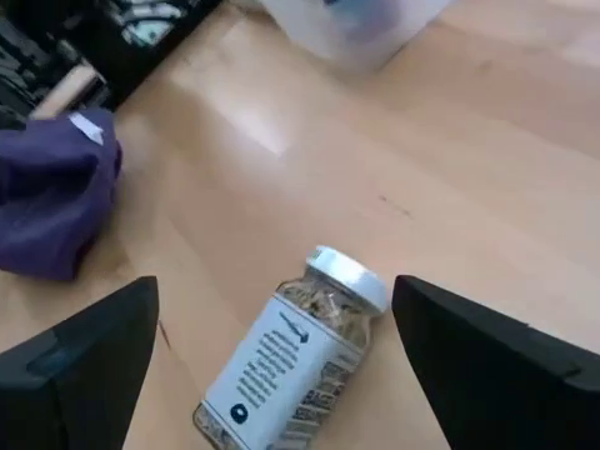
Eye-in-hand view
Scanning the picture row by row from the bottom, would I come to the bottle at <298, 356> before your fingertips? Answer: yes
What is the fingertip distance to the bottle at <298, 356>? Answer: ~8.7 cm
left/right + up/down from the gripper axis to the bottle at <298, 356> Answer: right 1.3 cm, down 6.6 cm
